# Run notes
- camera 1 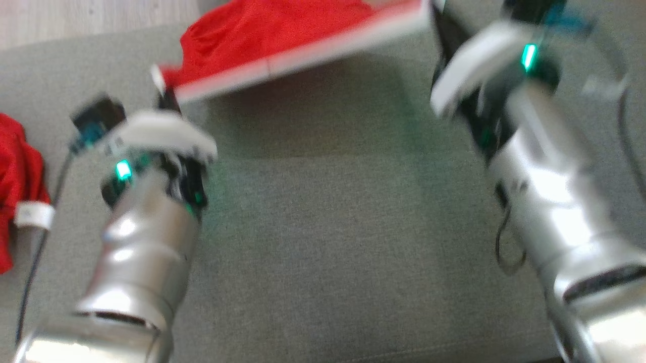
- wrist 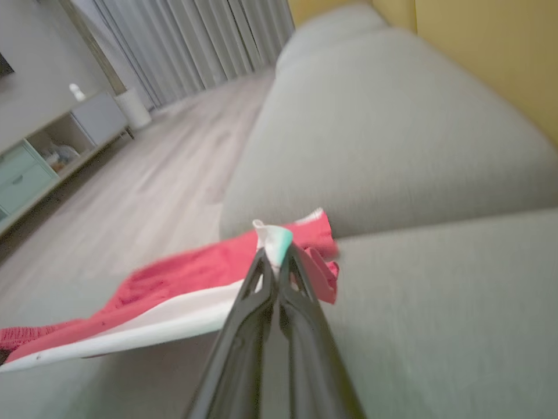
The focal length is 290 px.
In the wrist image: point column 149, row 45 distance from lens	3.4 metres
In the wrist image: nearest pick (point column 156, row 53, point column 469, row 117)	Point column 469, row 117
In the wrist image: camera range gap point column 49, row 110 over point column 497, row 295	2.2 metres
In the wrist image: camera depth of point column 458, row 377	0.2 metres
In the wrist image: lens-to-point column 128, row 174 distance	2.1 metres
